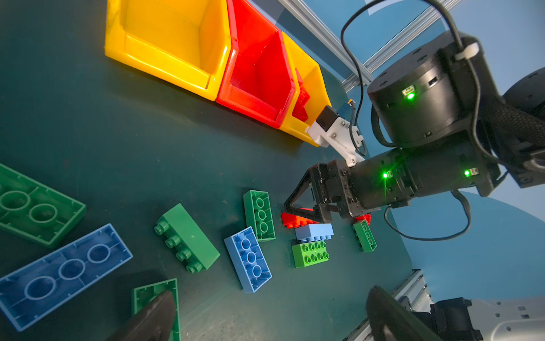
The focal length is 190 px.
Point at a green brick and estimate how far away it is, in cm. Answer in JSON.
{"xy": [197, 252], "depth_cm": 17.8}
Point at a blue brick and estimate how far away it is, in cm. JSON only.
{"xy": [243, 246], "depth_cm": 23.2}
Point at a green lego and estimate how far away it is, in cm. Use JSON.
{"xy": [311, 253], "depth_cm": 29.5}
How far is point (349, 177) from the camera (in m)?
0.229
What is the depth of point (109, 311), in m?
0.150
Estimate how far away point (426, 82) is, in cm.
13.5
